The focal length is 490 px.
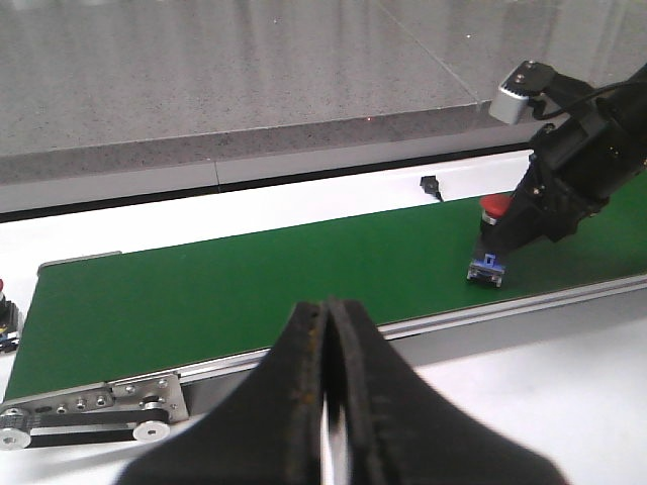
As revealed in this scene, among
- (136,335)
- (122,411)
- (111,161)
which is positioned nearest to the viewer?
(122,411)

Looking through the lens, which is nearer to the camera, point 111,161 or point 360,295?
point 360,295

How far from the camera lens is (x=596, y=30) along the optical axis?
90.0 cm

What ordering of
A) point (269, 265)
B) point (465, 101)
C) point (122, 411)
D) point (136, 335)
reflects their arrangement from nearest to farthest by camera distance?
point (122, 411) < point (136, 335) < point (269, 265) < point (465, 101)

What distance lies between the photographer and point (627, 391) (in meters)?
0.446

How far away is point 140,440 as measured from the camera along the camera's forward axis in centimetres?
39.4

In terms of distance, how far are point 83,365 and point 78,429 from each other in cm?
4.8

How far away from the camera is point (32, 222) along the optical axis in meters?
0.648

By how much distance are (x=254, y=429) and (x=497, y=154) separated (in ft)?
2.491

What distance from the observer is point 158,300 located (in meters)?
0.450

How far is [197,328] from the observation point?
425 mm

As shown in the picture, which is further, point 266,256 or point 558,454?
point 266,256

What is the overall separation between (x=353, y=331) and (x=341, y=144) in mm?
601

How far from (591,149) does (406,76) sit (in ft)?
1.467

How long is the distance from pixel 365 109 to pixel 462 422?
63.5cm

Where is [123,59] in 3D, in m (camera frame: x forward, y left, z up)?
(0.830, 0.333, 0.267)

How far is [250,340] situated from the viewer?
41.5 cm

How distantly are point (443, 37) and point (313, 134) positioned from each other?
37.8 cm

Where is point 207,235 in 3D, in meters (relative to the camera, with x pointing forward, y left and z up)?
(0.622, 0.146, -0.020)

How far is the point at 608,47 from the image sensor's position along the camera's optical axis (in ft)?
2.731

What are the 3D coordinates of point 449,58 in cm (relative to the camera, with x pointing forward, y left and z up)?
(80.9, -20.3, 26.3)

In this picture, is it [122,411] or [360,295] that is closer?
[122,411]

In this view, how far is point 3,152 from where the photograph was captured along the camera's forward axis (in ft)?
1.976
